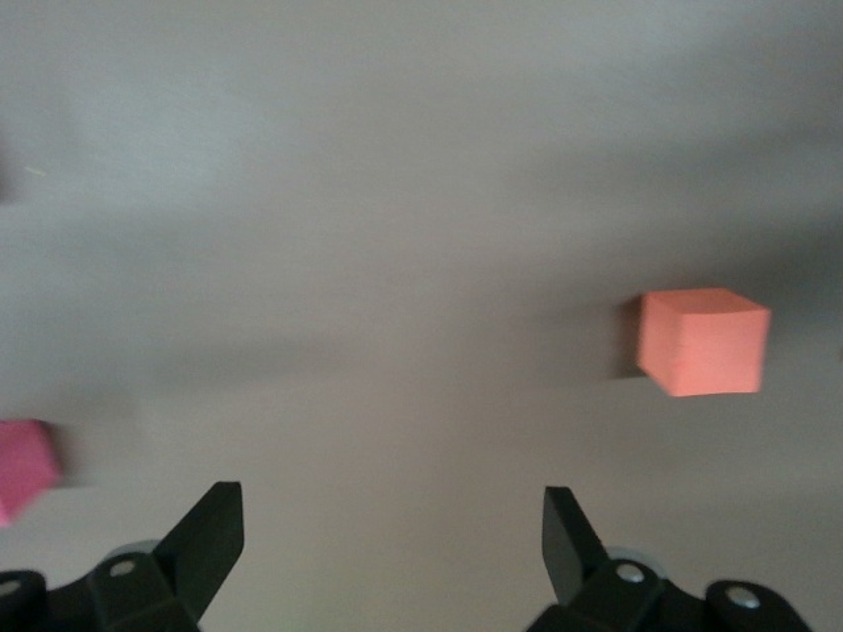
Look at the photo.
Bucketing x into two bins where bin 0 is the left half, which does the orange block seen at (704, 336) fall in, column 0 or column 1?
column 1

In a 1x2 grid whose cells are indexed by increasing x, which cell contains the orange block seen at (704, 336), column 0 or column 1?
column 1

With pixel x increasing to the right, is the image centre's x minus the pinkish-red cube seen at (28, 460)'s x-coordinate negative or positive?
positive

